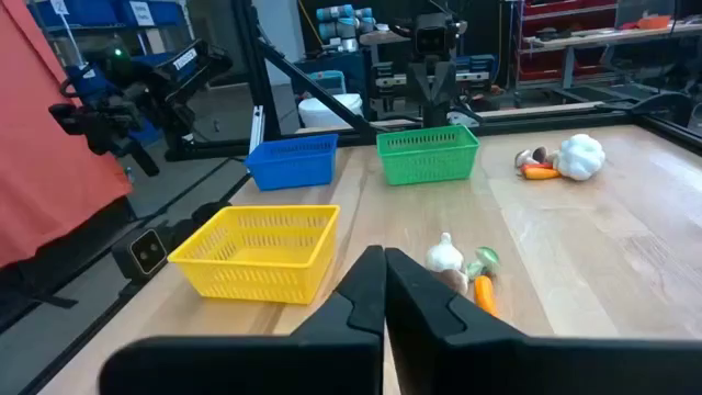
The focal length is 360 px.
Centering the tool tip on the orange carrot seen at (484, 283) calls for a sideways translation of 0.11m to the right.
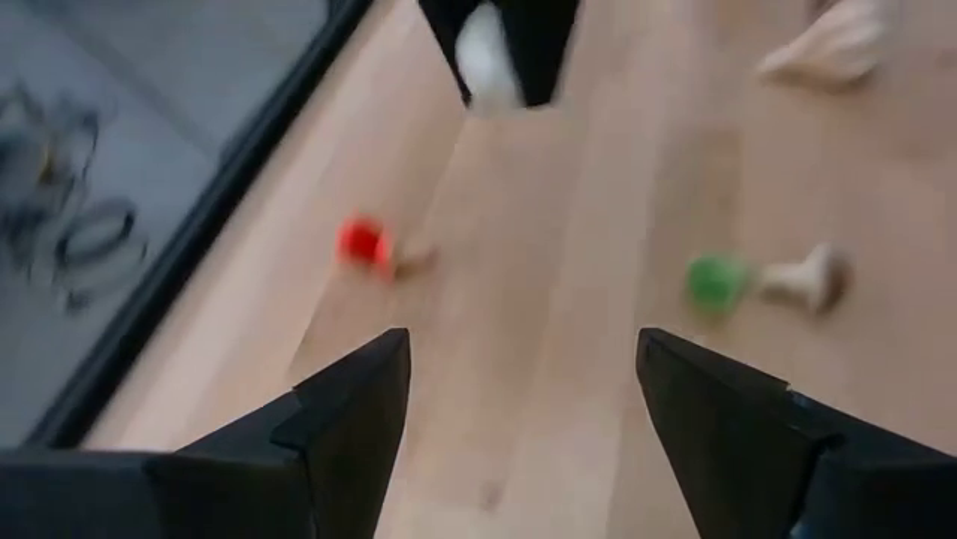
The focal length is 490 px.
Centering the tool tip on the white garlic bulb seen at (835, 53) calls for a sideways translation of 0.20m to the right.
